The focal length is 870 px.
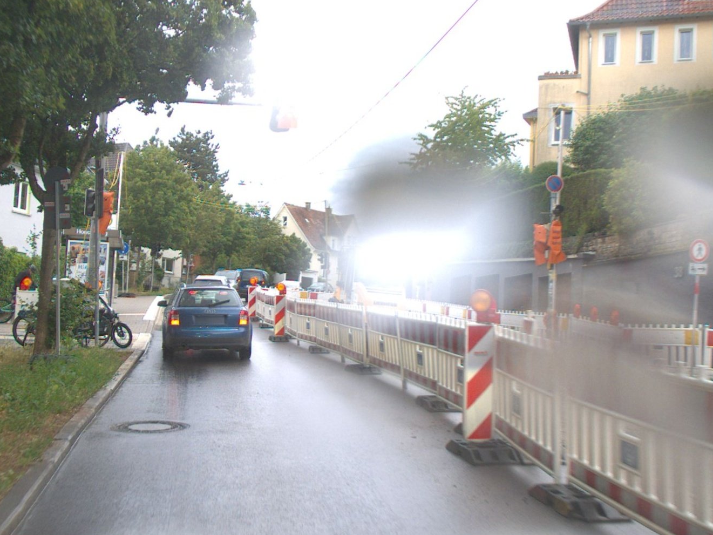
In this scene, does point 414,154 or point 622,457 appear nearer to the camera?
point 622,457

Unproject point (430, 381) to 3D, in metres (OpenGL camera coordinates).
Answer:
(0.98, -1.44, -11.52)

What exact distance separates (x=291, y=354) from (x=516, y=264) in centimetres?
1158

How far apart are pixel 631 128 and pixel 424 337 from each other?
25.1 meters

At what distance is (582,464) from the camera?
20.7ft

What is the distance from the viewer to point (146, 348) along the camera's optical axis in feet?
60.7

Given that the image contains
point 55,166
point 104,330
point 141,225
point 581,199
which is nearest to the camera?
point 55,166

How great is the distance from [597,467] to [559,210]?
1614 cm

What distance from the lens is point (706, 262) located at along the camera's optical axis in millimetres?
16743

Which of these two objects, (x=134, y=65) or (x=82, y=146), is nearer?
(x=134, y=65)

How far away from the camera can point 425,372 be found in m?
11.8

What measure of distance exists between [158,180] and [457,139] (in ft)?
72.3

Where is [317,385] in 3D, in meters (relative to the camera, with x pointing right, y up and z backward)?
(-0.59, -1.67, -12.95)

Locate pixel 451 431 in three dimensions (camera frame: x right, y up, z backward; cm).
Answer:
(98, -162, -903)

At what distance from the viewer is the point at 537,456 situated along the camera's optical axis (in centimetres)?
708

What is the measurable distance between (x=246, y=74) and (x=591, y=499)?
10.6m

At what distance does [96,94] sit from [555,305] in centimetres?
1307

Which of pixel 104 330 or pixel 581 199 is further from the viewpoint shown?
pixel 581 199

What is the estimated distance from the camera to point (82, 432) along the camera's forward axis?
332 inches

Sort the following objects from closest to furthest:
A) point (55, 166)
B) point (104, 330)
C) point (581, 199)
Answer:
point (55, 166) < point (104, 330) < point (581, 199)

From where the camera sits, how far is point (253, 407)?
1058 cm

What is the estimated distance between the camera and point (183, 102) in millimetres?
17496

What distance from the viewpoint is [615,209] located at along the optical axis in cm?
2181
